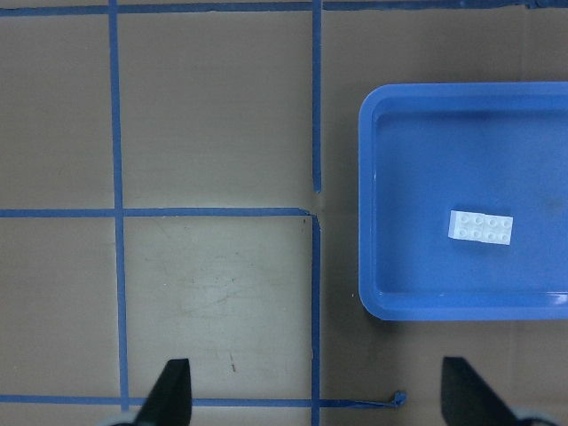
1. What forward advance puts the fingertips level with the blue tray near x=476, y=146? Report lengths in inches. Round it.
About 13 inches.
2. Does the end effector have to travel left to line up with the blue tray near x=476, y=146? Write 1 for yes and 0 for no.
0
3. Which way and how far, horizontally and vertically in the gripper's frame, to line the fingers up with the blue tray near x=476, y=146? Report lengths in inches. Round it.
Right by 8 inches, up by 4 inches.
